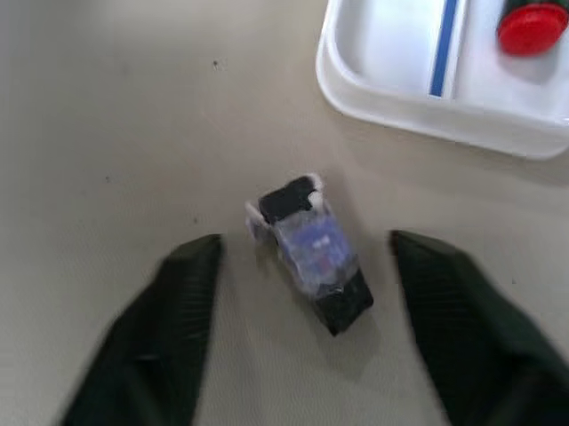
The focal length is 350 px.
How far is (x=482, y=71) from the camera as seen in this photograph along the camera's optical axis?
11.1 centimetres

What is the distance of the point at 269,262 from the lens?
0.10m

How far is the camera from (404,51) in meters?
0.11

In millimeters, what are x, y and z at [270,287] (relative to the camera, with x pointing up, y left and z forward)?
(-20, 2, 97)

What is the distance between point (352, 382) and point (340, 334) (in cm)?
1.3

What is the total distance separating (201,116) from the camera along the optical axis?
10.8cm

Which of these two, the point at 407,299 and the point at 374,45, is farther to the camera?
the point at 374,45

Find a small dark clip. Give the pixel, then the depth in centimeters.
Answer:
[310,252], 8.9 centimeters

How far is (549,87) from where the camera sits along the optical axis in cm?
10.9

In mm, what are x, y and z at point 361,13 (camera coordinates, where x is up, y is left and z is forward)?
(64, -26, 111)

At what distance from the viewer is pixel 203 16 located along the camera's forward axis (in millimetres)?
115

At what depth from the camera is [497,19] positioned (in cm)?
11.1

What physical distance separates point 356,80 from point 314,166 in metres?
0.03

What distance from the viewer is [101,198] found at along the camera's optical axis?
10.2 centimetres

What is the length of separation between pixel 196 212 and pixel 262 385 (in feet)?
0.17
